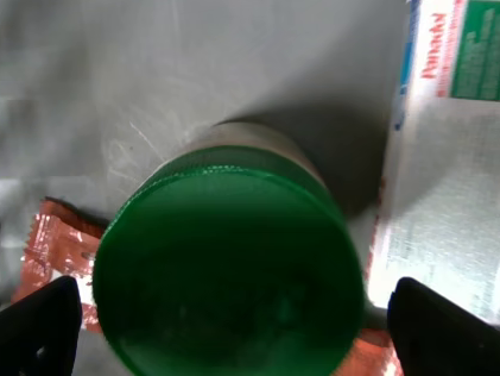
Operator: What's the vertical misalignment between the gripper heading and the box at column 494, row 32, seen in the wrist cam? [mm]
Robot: Up 54 millimeters.
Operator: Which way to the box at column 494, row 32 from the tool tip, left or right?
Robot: Right.
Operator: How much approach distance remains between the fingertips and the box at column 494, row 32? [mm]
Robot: 67 millimeters.
